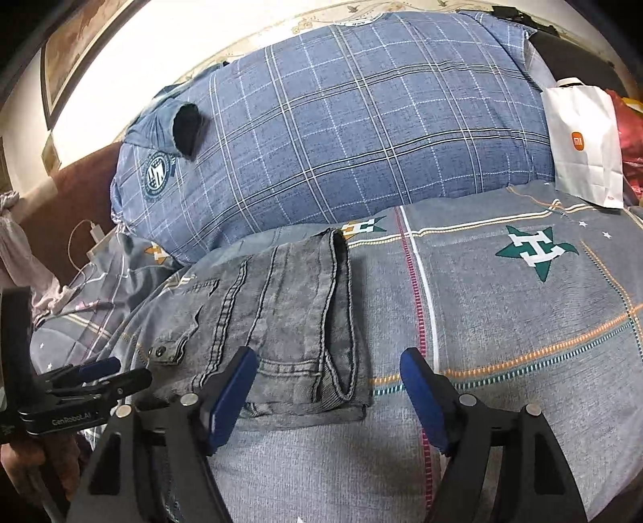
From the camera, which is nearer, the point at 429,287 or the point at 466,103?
the point at 429,287

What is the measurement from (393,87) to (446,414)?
52.8cm

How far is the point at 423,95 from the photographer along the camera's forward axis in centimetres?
36.0

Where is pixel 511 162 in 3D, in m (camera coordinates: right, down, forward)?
(0.370, -0.233, 0.352)

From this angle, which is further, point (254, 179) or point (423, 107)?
point (254, 179)

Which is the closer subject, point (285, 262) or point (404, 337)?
point (404, 337)

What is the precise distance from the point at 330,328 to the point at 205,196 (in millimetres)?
497

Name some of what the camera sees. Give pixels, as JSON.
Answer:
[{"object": "white paper bag", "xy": [583, 145]}]

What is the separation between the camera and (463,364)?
0.153m

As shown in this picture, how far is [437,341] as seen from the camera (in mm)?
180

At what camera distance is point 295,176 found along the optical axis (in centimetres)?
48.2

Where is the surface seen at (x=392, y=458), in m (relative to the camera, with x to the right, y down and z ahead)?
(0.040, 0.109, 0.119)

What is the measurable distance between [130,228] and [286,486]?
2.649 ft

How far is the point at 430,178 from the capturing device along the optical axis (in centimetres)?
42.8

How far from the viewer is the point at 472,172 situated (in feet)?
1.287

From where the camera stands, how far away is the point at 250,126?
0.454 metres

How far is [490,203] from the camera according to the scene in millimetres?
351

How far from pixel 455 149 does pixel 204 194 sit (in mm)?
561
